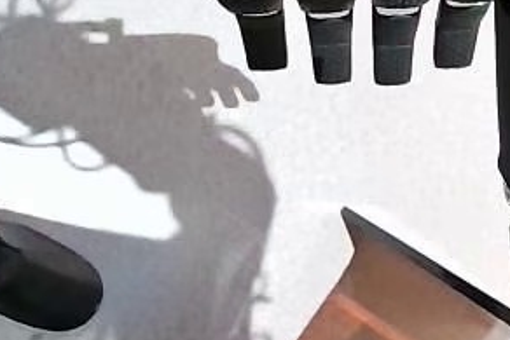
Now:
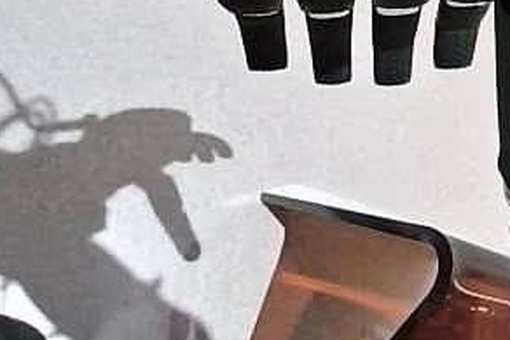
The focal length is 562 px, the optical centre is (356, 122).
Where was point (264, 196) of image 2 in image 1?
[345, 210]
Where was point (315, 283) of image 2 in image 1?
[367, 316]
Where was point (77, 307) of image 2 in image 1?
[139, 266]
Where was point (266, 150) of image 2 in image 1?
[361, 164]
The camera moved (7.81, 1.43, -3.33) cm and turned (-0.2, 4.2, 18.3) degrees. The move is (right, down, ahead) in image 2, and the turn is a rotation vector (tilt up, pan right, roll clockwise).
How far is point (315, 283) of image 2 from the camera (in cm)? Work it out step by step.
In image 1: (367, 316)
Lens distortion: small
Without the rotation = (367, 316) rotated by (0.2, -4.2, -18.3) degrees = (386, 307)
Shift in x = 386 − 315 = 71 px
Pixels from centre = 386 − 356 = 30 px
Depth = (focal length × move right − pixels from centre × move ahead) ÷ shift = (562 × 7.81 − 30 × (-3.33)) ÷ 71 = (4389.22 − (-99.9)) ÷ 71 = 4489.12 ÷ 71 = 63.2 cm
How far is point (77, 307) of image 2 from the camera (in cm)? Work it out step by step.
In image 1: (139, 266)
Lens distortion: small
Without the rotation = (139, 266) rotated by (0.2, -4.2, -18.3) degrees = (149, 337)
Shift in x = 149 − 77 = 72 px
Pixels from centre = 149 − 356 = -207 px
Depth = (focal length × move right − pixels from centre × move ahead) ÷ shift = (562 × 7.81 − (-207) × (-3.33)) ÷ 72 = (4389.22 − 689.31) ÷ 72 = 3699.91 ÷ 72 = 51.4 cm
